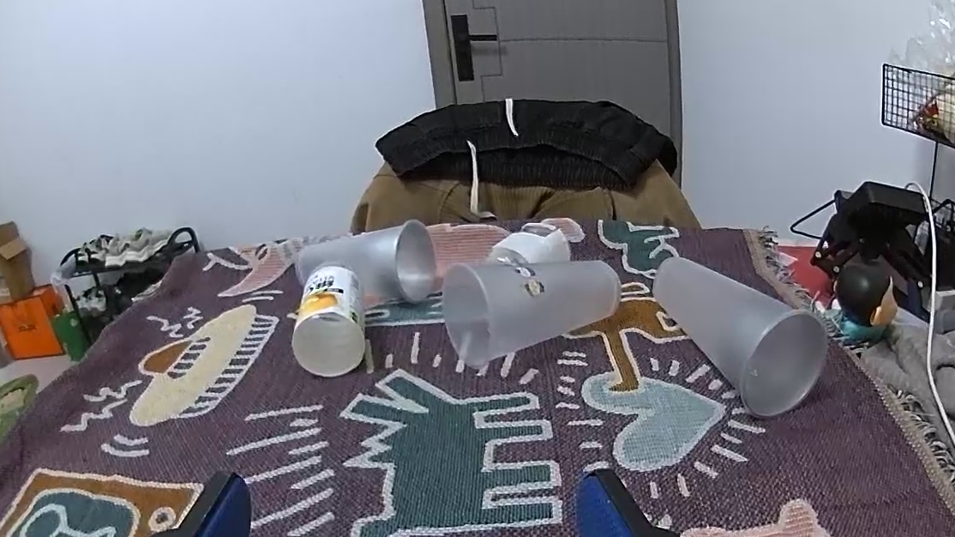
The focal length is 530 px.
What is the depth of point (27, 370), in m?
2.17
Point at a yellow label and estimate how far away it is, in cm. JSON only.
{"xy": [329, 317], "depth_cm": 43.0}
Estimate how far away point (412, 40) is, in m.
1.59
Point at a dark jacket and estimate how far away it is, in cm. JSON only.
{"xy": [523, 149], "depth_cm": 80.0}
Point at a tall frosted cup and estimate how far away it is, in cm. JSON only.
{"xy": [739, 333], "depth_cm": 32.7}
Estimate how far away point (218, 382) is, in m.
0.47
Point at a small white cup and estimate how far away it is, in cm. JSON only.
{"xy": [528, 246], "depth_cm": 50.3}
